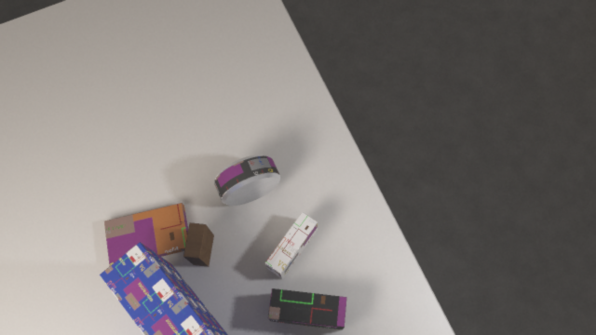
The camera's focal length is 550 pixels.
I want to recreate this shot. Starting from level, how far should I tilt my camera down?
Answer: 70°
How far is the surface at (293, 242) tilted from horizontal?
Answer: 0°
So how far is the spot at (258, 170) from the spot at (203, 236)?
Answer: 10.8 cm
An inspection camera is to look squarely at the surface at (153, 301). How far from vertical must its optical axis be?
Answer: 0°
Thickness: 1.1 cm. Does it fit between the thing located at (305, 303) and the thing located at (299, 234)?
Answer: yes
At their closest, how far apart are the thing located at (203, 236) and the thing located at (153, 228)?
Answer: 0.6 cm
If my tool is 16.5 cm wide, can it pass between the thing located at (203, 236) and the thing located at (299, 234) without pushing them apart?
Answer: no
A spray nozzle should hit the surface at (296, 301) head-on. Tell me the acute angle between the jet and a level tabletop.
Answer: 90°
